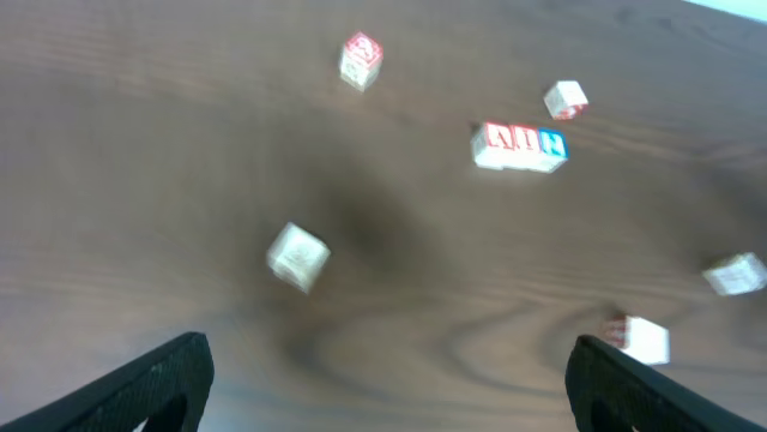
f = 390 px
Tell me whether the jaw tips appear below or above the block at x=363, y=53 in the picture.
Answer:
The jaw tips appear below the block at x=363, y=53 in the picture.
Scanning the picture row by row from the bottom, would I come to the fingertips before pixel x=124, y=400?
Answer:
No.
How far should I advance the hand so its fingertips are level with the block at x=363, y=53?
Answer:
In the pointing direction, the distance still to close between the jaws and the block at x=363, y=53 is 332 mm.
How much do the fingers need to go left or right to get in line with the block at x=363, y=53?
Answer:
The side-to-side move that centers the gripper on the block at x=363, y=53 is 22 mm to the left.
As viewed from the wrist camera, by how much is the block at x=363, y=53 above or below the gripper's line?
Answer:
The up/down offset of the block at x=363, y=53 from the tool axis, in the end effector's frame, is 48 mm up.
